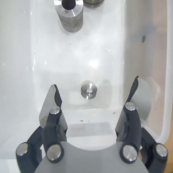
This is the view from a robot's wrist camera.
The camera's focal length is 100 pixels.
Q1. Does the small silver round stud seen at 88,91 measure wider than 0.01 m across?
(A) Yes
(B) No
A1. A

